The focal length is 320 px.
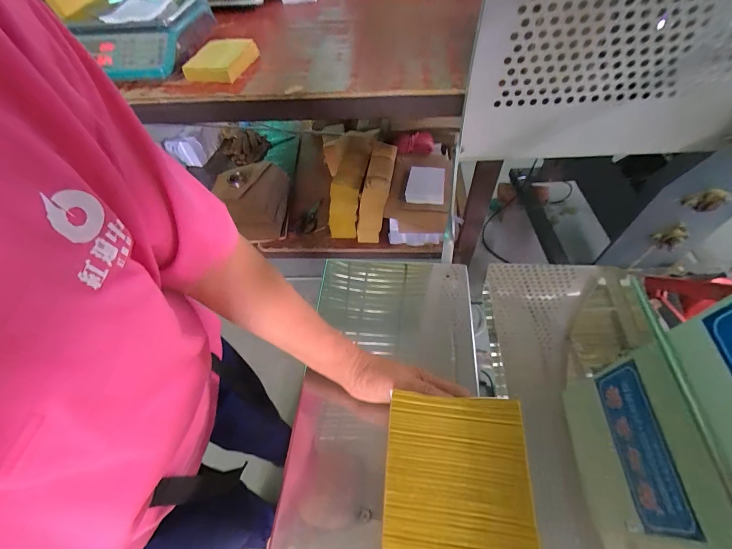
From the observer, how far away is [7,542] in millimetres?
164

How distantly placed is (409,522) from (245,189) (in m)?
1.104

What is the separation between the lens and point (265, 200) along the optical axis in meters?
1.130

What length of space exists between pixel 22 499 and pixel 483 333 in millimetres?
1250

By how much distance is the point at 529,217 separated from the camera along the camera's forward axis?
55.84 inches

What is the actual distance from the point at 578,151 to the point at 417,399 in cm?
58.8

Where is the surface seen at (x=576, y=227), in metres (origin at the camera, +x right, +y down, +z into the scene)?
(1.045, -0.233, 1.596)

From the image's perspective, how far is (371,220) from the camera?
3.432ft

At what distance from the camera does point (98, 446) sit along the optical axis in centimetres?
19.7

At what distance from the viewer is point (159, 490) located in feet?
1.067

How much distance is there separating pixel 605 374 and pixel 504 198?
104.6 centimetres

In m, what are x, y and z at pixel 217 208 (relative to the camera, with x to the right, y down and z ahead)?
(-0.154, -0.068, 0.332)

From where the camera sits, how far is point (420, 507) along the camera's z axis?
25.6 centimetres

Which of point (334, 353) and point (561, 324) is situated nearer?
point (334, 353)

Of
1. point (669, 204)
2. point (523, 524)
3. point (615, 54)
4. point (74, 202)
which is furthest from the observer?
point (669, 204)

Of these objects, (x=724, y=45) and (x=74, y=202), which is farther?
(x=724, y=45)

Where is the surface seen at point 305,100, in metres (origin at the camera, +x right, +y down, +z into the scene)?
(-0.131, -0.376, 0.695)

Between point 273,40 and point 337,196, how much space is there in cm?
47.3

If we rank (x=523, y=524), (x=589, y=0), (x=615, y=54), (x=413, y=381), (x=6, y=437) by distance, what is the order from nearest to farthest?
(x=6, y=437), (x=523, y=524), (x=413, y=381), (x=589, y=0), (x=615, y=54)

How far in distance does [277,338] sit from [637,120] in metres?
0.698

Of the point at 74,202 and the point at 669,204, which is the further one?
the point at 669,204

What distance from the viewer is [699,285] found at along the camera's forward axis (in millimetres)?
524

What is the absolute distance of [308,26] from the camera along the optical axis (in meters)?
0.873
